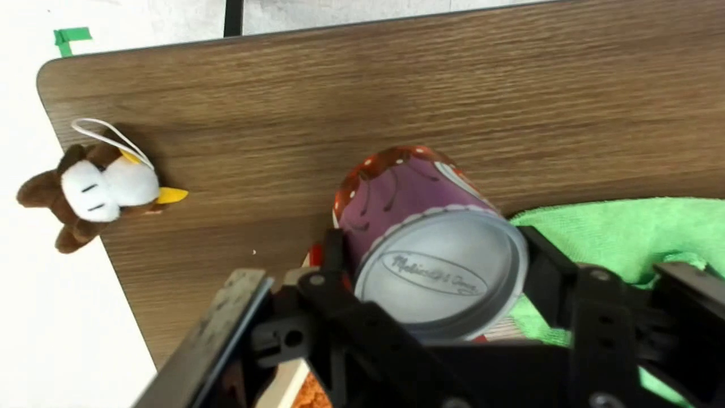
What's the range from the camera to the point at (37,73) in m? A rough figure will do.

~0.22 meters

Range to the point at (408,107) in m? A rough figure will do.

~0.24 meters

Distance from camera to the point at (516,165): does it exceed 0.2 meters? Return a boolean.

true

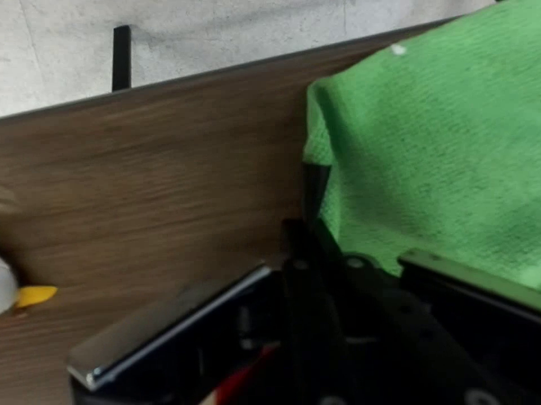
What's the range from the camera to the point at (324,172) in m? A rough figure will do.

~0.16 meters

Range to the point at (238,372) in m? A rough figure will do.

~0.11 meters

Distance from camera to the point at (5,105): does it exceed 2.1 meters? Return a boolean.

false

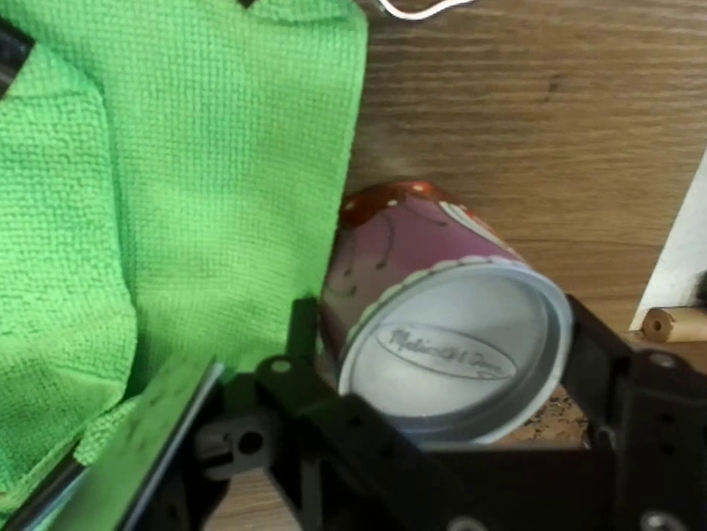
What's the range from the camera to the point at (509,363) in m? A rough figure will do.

~0.17 meters

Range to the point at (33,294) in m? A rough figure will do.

~0.16 meters

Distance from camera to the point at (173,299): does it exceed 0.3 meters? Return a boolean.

false

